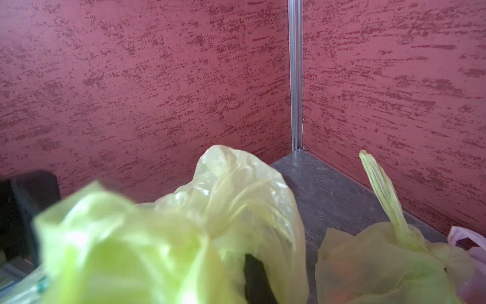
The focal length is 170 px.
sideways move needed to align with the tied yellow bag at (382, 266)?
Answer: 7.8 in to the right.
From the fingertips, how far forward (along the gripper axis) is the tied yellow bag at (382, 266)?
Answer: Roughly 3.3 in ahead of the tips.
